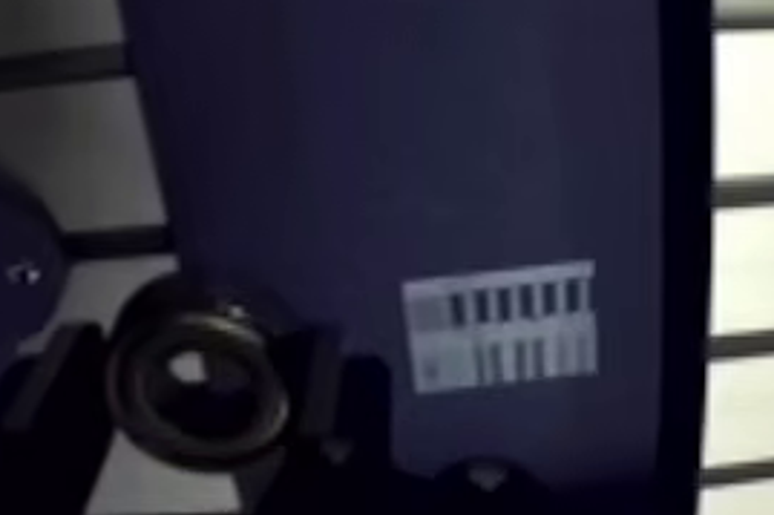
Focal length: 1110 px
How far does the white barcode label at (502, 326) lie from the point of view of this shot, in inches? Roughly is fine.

It's roughly 12 in from the lens.

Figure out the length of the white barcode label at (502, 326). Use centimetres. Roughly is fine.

My estimate is 5 cm.

